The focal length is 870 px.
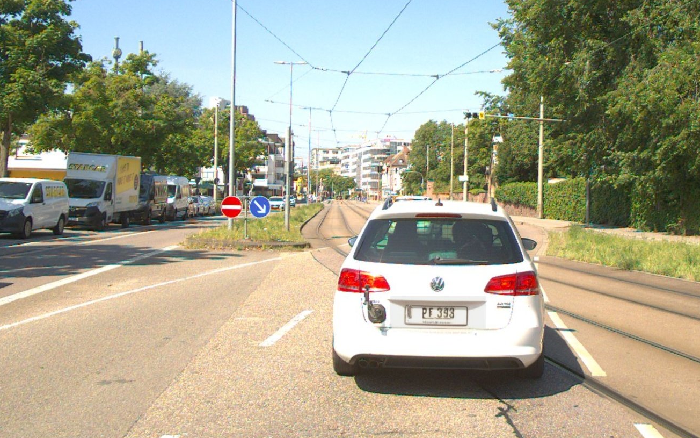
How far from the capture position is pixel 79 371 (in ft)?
24.5

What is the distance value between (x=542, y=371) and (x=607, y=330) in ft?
10.5

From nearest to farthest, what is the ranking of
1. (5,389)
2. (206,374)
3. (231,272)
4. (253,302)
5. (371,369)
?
(371,369) < (5,389) < (206,374) < (253,302) < (231,272)

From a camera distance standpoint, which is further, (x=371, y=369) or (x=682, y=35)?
(x=682, y=35)

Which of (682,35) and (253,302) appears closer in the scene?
(253,302)

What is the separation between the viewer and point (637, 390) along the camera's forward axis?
21.7 feet

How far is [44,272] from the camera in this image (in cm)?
1590

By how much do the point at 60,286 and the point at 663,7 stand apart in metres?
28.1

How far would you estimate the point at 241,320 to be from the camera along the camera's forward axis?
10.5m

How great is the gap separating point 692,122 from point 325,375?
26.6m

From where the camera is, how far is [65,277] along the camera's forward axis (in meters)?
15.2

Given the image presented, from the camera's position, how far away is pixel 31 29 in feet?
115

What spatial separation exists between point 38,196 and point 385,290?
85.2 feet

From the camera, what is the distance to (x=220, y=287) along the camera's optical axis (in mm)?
14057

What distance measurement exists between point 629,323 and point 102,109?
3829cm

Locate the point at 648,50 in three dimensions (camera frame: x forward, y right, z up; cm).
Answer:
(3863, 1366, 733)

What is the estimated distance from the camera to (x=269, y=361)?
7.83m

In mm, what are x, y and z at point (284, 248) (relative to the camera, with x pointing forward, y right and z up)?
(24152, -1802, -761)

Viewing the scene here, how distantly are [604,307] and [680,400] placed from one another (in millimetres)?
5531

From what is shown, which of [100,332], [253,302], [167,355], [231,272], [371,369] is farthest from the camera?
[231,272]

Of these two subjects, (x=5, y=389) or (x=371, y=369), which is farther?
(x=5, y=389)

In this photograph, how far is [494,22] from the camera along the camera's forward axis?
140ft

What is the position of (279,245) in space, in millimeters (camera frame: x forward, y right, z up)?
(24026, -1931, -684)
